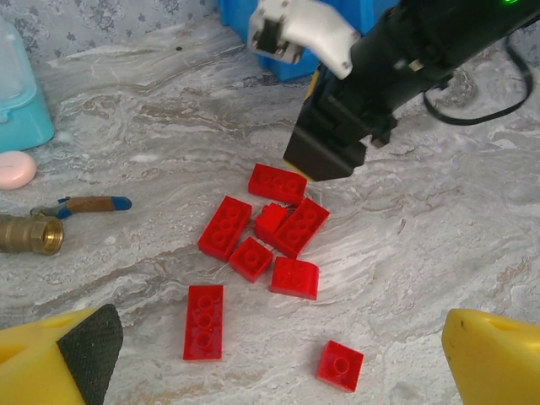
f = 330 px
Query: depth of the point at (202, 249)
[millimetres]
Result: 339 millimetres
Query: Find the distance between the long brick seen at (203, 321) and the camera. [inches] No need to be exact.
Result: 12 inches
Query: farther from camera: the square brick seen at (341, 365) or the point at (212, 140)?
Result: the point at (212, 140)
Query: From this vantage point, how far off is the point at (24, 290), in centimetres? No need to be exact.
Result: 31 centimetres
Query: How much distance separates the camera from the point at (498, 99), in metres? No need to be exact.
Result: 0.54 metres
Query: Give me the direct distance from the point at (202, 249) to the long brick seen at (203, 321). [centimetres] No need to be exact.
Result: 8 centimetres
